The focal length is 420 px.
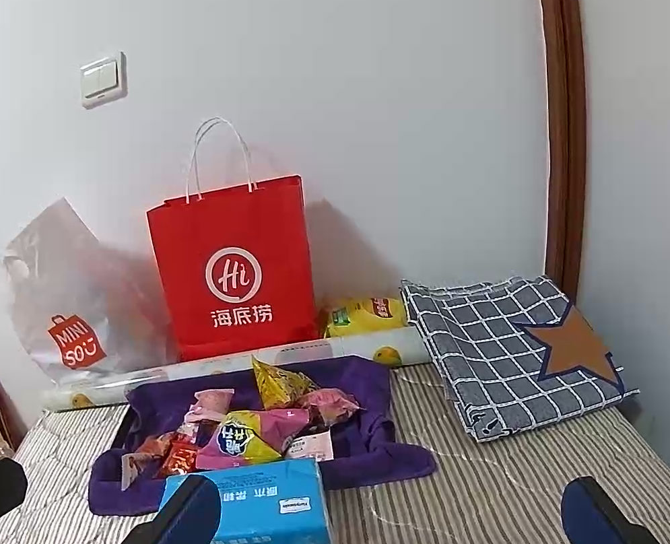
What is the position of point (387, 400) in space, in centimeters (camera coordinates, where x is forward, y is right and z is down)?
(49.8, 6.5, 16.0)

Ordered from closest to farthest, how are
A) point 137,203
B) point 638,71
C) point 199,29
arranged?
1. point 638,71
2. point 199,29
3. point 137,203

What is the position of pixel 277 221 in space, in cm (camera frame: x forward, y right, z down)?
(57.1, -8.0, -7.1)

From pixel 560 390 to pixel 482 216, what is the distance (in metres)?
0.370

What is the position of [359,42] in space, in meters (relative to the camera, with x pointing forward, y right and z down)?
(0.623, 0.026, -0.391)

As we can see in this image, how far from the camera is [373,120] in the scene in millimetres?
666

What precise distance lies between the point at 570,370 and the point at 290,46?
0.659 m

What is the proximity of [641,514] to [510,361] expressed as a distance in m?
0.275

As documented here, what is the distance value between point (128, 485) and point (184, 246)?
0.336 metres

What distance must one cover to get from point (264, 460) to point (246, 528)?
0.107 meters

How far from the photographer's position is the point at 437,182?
2.304ft

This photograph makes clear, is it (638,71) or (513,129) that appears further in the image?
(513,129)

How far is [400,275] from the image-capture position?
0.747m

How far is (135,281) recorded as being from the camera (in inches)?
27.93

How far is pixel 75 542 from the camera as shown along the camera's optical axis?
322mm

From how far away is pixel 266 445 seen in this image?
0.395 m

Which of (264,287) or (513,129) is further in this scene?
(513,129)

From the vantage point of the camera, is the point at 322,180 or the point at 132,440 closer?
the point at 132,440

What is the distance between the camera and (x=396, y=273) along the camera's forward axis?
74.5 cm

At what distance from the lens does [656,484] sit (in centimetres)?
30.3

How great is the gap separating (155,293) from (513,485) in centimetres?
65.8

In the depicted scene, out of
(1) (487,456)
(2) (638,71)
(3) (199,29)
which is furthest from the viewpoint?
(3) (199,29)

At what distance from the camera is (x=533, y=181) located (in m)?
0.707
